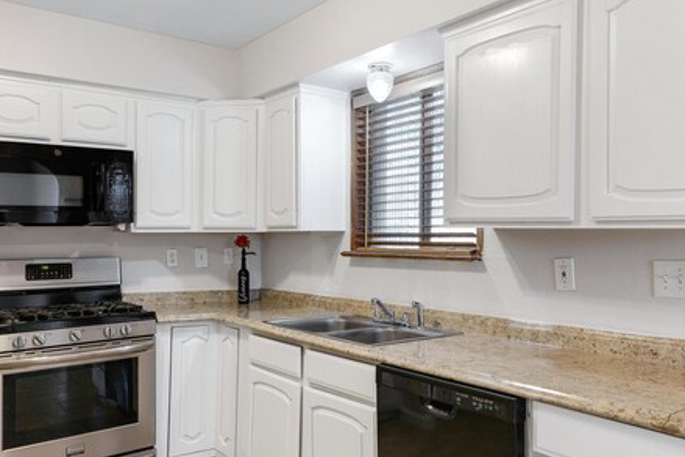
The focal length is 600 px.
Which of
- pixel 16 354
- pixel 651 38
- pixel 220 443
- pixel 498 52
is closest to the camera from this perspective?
pixel 651 38

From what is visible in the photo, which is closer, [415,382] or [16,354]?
[415,382]

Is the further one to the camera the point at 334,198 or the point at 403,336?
the point at 334,198

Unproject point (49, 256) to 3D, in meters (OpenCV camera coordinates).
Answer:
(-1.59, 0.15, 3.29)

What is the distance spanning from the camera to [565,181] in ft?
6.05

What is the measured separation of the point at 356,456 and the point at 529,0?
5.61 ft

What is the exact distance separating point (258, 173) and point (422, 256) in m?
1.20

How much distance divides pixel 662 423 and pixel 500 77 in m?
1.22

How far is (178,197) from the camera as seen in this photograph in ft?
11.2

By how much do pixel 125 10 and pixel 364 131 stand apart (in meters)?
1.39

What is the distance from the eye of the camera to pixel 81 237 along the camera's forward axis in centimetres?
340

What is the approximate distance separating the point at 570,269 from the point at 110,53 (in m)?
2.67

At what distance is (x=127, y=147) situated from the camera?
3.28m

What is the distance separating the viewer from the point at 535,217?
6.35ft

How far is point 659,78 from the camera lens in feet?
5.26

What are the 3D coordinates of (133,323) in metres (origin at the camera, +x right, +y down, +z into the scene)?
(-1.02, 0.47, 2.94)

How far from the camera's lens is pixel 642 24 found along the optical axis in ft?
5.42

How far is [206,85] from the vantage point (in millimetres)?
3684

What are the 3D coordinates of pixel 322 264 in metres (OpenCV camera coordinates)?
(-0.12, 0.21, 3.49)

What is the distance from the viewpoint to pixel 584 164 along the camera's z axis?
1805 millimetres

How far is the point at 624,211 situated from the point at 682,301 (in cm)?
40

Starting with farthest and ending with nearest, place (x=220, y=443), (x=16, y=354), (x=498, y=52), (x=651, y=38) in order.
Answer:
1. (x=220, y=443)
2. (x=16, y=354)
3. (x=498, y=52)
4. (x=651, y=38)

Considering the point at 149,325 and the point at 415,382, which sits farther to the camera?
the point at 149,325
